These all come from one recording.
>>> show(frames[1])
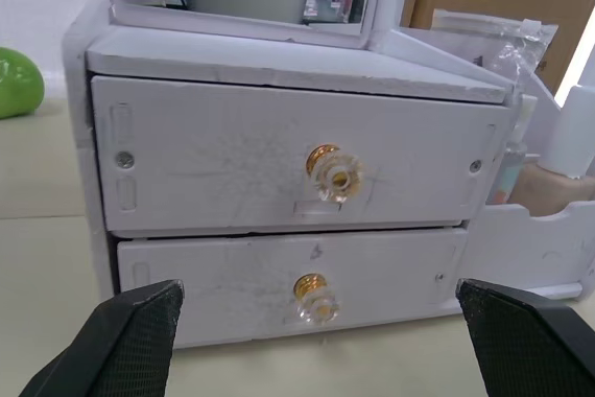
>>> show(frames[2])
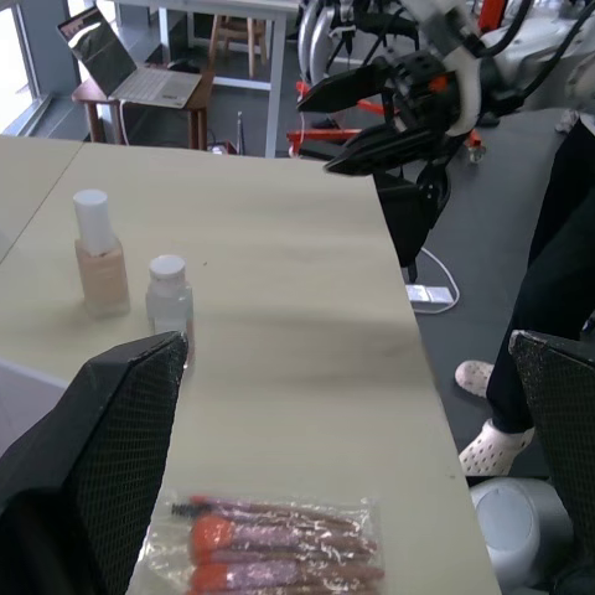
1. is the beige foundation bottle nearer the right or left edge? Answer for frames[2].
left
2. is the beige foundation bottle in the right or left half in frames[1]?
right
